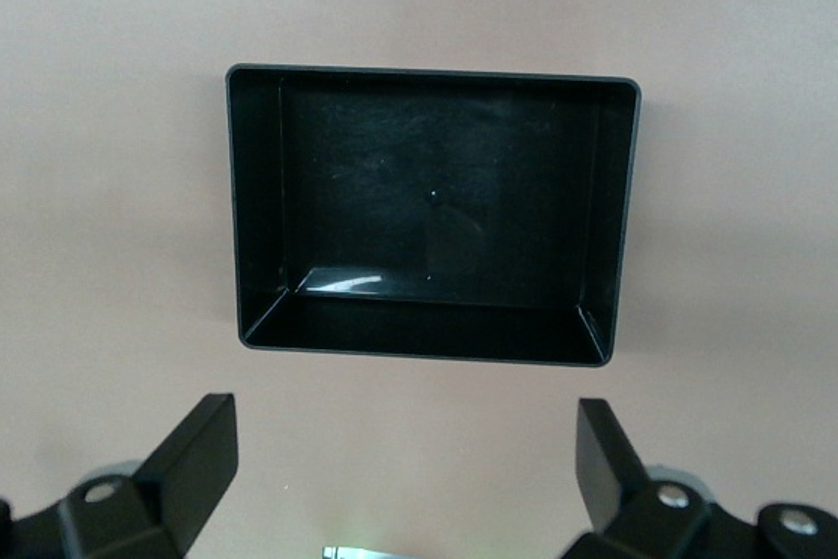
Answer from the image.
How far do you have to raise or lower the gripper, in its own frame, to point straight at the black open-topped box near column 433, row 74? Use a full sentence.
In the gripper frame, the vertical correction needed to align with the black open-topped box near column 433, row 74 is 127 millimetres up.
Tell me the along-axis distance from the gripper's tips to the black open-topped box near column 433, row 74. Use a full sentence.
In the gripper's forward direction, the gap from the tips to the black open-topped box near column 433, row 74 measures 327 millimetres.
